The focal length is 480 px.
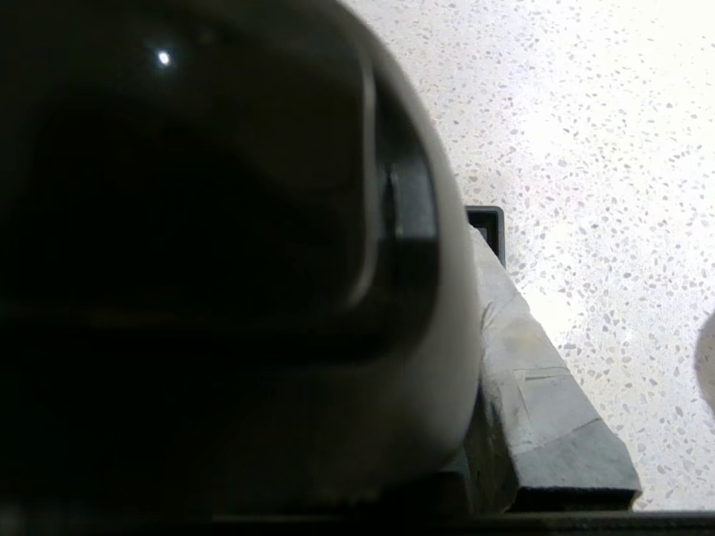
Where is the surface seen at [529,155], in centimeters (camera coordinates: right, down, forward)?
(10.8, -7.0, 30.0)

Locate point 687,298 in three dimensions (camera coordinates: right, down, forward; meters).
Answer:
(0.179, 0.017, 0.257)

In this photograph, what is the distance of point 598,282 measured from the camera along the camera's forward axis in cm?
26.7

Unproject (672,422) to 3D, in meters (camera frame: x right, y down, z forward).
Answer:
(0.159, 0.078, 0.238)

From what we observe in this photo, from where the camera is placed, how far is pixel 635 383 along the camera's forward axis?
0.809ft

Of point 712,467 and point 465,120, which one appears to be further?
point 465,120

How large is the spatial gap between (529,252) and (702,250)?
94 millimetres

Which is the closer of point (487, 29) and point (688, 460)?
point (688, 460)

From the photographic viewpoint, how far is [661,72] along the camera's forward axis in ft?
1.01

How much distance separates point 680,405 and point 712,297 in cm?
6.3

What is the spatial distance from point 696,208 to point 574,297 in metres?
0.09

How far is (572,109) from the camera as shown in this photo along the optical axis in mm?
307

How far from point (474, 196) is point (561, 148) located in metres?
0.06

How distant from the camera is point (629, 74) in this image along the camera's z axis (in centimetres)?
31.2

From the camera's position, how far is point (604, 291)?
26.5cm

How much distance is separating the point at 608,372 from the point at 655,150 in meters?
0.14

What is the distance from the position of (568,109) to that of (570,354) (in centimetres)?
15.9

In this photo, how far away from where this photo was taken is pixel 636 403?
24.3 centimetres

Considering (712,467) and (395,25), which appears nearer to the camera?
(712,467)

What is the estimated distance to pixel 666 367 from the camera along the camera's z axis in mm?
247

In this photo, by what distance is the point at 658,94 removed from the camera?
0.30m
